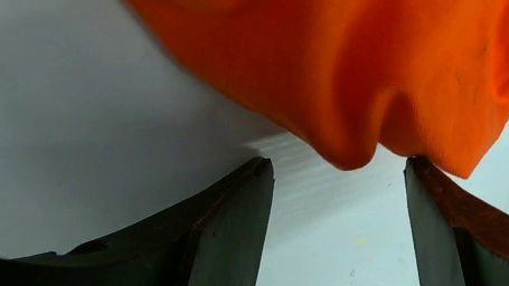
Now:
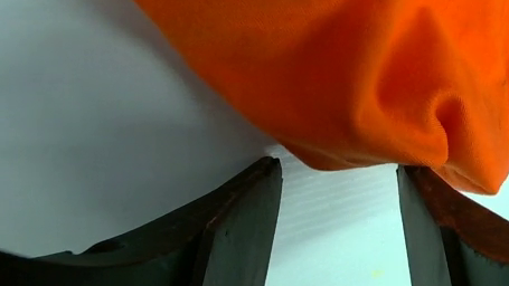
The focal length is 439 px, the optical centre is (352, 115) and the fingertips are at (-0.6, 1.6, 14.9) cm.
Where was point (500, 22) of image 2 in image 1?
out of view
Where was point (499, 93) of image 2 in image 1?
[478, 62]
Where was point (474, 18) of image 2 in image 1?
out of view
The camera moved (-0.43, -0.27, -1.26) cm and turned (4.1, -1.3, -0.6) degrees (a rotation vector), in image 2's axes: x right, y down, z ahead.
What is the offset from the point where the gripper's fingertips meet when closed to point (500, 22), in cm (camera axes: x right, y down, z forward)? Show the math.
In image 1: out of view, so can't triangulate
Depth ~ 16.8 cm
Right of the camera = (x - centre x) * depth / focal length = (500 - 352) * 16.8 / 439 = 5.7 cm
Down from the camera = (y - centre y) * depth / focal length = (22 - 115) * 16.8 / 439 = -3.6 cm
Offset = (right, down, depth) - fingertips = (5.7, -3.6, 16.8) - (-0.6, 1.6, 14.9) = (6.3, -5.2, 1.9) cm
Would the fingertips close on that exact spot? no
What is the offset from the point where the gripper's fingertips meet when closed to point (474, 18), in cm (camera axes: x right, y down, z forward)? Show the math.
In image 1: out of view, so can't triangulate
Depth ~ 15.4 cm
Right of the camera = (x - centre x) * depth / focal length = (474 - 352) * 15.4 / 439 = 4.3 cm
Down from the camera = (y - centre y) * depth / focal length = (18 - 115) * 15.4 / 439 = -3.4 cm
Offset = (right, down, depth) - fingertips = (4.3, -3.4, 15.4) - (-0.6, 1.6, 14.9) = (4.9, -5.0, 0.5) cm
Would the fingertips close on that exact spot? no
